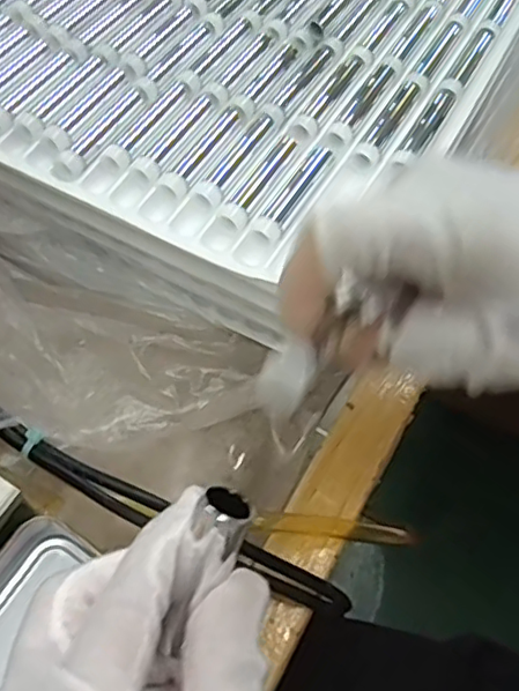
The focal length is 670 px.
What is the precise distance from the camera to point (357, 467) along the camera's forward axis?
31.5 cm

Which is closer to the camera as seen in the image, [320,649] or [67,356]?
[67,356]

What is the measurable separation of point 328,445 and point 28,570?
145 mm

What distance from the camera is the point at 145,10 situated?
37.1 cm

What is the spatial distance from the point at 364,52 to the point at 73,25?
0.548 ft

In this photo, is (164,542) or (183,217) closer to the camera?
(164,542)

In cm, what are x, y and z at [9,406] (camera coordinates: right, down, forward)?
(-12.6, 3.0, 33.2)

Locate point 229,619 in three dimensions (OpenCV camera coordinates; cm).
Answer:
(-0.9, 7.5, 19.4)

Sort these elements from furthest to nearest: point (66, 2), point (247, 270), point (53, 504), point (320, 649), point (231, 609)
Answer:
point (320, 649) → point (66, 2) → point (53, 504) → point (247, 270) → point (231, 609)

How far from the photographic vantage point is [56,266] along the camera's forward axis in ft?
1.195

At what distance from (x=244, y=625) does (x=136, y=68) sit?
0.279 metres

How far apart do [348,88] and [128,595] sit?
270 mm

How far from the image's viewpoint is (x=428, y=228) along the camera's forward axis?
0.644 feet

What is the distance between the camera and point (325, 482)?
311 mm

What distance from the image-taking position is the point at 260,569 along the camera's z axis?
0.276 metres

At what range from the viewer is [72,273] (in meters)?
0.365

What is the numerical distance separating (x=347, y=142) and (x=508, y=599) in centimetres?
81.2

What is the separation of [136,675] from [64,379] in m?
0.196

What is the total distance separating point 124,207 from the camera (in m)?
0.304

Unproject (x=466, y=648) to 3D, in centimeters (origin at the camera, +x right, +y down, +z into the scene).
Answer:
(12.7, 18.6, 44.9)

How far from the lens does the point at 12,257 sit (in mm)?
376

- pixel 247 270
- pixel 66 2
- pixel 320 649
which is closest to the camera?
pixel 247 270

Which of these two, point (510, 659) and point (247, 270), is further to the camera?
point (510, 659)
